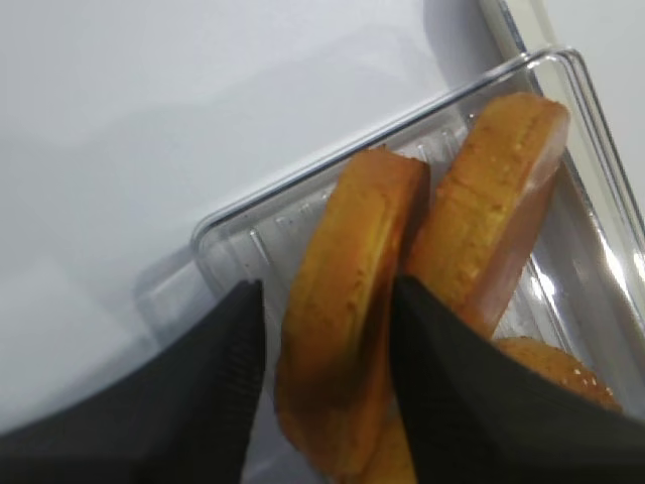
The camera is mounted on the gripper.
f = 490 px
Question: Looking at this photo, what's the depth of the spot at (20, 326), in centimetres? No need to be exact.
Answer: 18 centimetres

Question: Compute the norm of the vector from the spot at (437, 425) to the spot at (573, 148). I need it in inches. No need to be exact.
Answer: 7 inches

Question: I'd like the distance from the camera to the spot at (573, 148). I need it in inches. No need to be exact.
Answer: 8 inches

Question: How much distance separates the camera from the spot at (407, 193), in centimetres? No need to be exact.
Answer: 13 centimetres

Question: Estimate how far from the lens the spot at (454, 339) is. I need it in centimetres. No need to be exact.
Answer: 9 centimetres

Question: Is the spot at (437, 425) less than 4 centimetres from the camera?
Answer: No

